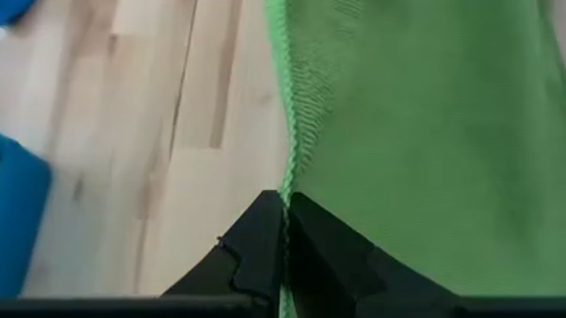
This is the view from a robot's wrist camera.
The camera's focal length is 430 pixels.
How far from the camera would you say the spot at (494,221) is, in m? That's 0.292m.
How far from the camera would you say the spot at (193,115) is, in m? That's 0.361m.
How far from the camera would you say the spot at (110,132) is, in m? That's 0.371m.
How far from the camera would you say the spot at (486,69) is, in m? That's 0.313m.
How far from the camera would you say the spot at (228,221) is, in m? That's 0.332m.
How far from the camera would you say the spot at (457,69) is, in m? That's 0.316m.
